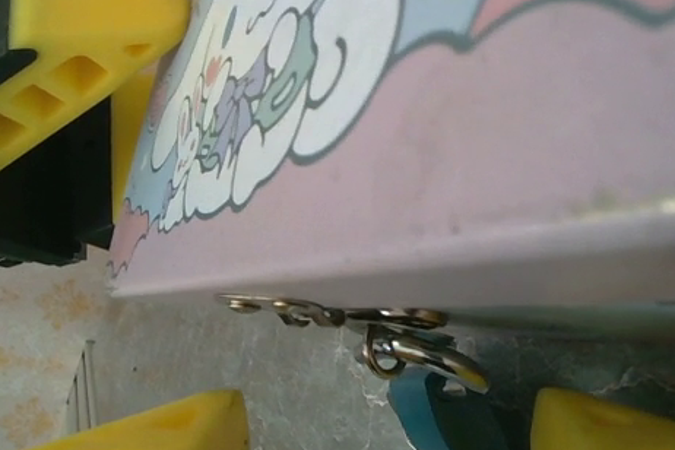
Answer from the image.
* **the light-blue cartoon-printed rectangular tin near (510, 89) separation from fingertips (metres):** 0.07
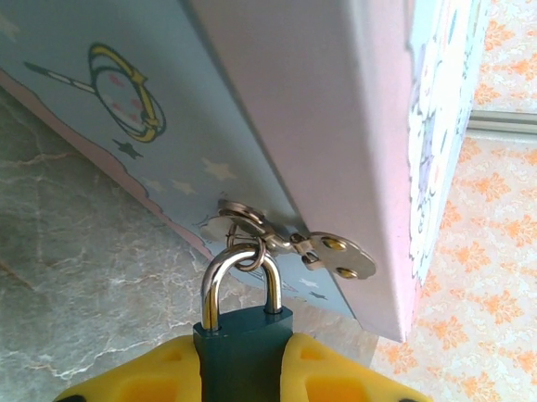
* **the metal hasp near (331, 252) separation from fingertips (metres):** 0.04
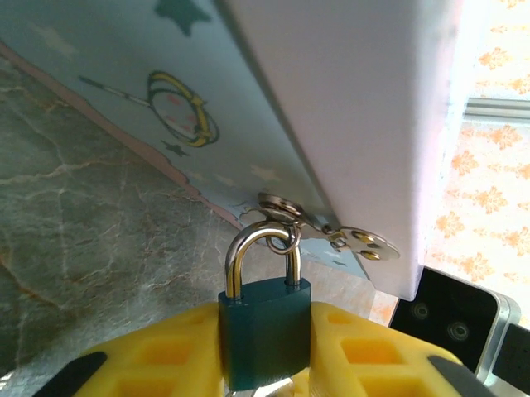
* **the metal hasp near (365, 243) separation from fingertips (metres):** 0.04
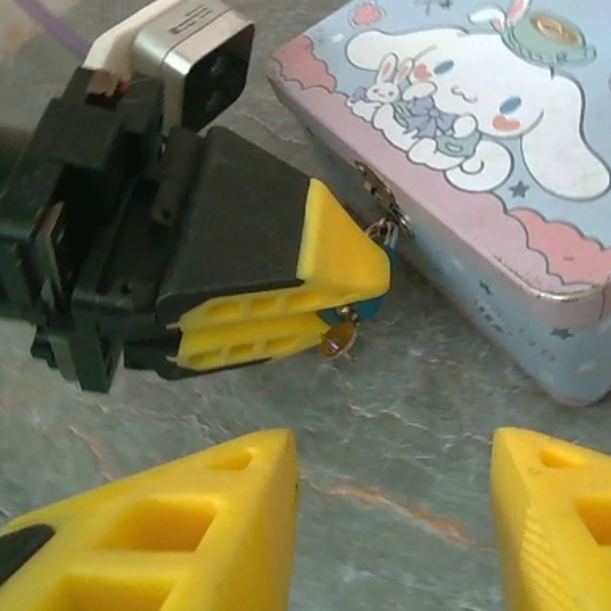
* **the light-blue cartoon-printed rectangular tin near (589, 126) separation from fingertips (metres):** 0.13
